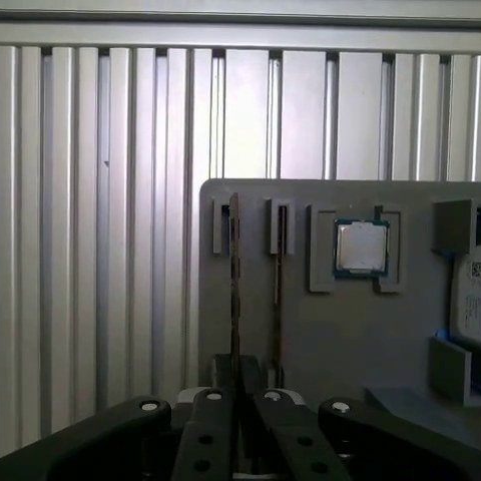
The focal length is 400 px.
**Does the square silver processor measure wider than 6 centimetres across? Write 1 for yes and 0 for no.**
0

